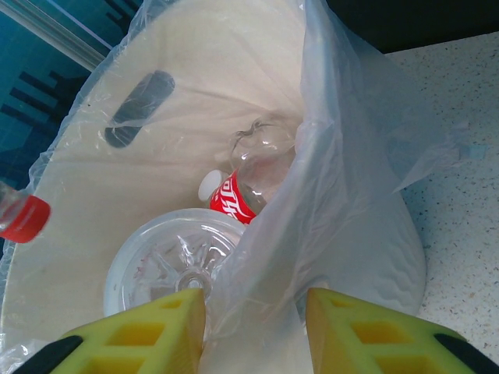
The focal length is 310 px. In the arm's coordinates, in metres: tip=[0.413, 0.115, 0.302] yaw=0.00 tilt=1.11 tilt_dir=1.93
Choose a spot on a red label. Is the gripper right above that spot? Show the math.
Red label: at (228, 200)
Spot straight below the gripper: (255, 303)
Offset right in the picture ≈ -0.075 m
Offset up in the picture ≈ 0.092 m
Picture right, in the arm's axes = (cos(yaw), sin(yaw)) = (cos(0.00), sin(0.00)) = (1.000, 0.000)
Picture up, in the arm's axes = (-sin(yaw), cos(yaw)) = (0.000, 1.000)
Move = offset right × picture right + offset up × picture up = -0.075 × (1.000, 0.000) + 0.092 × (0.000, 1.000) = (-0.075, 0.092) m
New position = tip + move = (0.413, 0.115) + (-0.075, 0.092) = (0.338, 0.207) m
Distance to move = √((-0.075)² + 0.092²) = 0.119 m
Lined up (within 0.02 m)? 0.119 ≥ 0.02, so no
